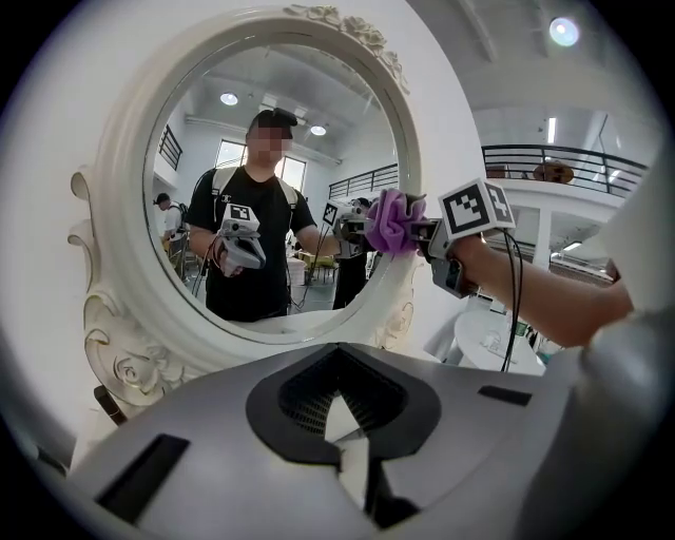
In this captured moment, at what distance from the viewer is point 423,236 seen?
0.244 metres

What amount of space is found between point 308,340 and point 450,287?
0.251 m

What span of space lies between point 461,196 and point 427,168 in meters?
0.218

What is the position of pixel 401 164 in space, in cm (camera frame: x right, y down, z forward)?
(15.7, -24.9, 32.6)

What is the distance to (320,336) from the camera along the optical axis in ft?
0.926

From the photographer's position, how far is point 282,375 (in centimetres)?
6.5

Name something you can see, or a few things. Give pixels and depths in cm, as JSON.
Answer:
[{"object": "cloth", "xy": [392, 223], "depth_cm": 30.3}]

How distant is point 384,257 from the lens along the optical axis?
36.9cm

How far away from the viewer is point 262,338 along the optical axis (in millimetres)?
228

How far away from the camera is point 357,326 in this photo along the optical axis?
0.308 m

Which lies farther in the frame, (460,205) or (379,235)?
(379,235)

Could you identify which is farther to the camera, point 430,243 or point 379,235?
point 379,235

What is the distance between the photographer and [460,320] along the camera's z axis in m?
0.908

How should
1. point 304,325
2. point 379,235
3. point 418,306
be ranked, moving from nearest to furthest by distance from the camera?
1. point 379,235
2. point 418,306
3. point 304,325

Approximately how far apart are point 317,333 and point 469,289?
0.272 m

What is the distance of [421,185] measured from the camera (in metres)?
0.310

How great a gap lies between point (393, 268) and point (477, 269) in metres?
0.173

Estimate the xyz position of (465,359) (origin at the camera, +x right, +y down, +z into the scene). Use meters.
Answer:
(0.619, 0.437, 0.575)
